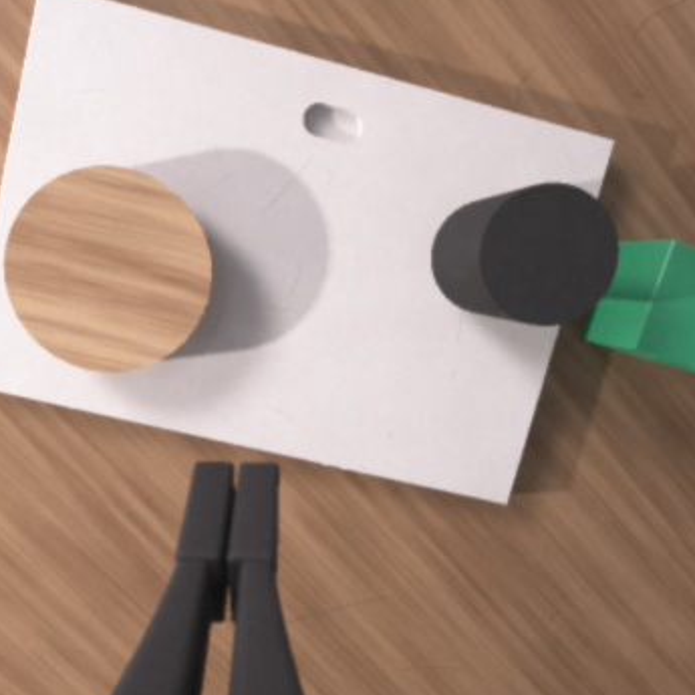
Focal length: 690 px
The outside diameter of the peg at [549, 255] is 0.033 m.
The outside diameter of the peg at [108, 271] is 0.054 m.
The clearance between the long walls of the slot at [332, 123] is 0.009 m.
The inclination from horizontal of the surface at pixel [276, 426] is 0°.
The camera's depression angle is 79°.
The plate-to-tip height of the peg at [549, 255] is 0.041 m.
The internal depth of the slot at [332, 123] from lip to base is 0.004 m.
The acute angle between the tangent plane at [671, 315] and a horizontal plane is 0°.
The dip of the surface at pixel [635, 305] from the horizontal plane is 90°.
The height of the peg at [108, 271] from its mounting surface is 0.015 m.
